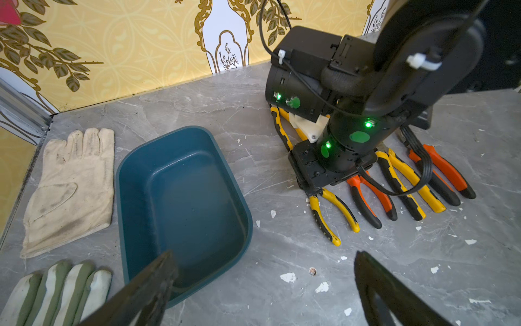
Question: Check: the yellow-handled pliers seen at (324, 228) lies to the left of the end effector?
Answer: no

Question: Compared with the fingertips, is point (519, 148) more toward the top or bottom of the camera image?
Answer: Point (519, 148) is closer to the top edge than the fingertips.

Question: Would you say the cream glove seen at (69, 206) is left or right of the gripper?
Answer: Left, as far as I can tell.

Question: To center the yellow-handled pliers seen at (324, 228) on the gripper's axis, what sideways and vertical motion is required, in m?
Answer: Move 0.100 m right and 0.136 m down.

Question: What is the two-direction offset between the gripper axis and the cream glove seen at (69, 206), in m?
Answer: The gripper should go 0.355 m left and 0.138 m down.

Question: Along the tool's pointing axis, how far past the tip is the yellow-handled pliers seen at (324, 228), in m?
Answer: About 0.148 m along the axis.

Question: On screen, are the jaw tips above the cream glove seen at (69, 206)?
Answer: No.

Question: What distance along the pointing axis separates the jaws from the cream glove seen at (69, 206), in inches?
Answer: 7.8 in.

